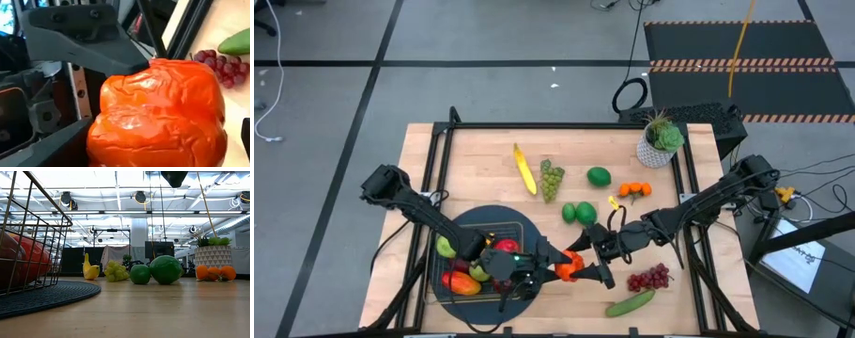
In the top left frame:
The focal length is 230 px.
**Question:** Relative to my fingertips, how far to the side is the pepper at column 159, row 140? Reply in plain English.
**Answer:** The off-center distance of the pepper at column 159, row 140 from the gripper centerline is 0.5 centimeters left.

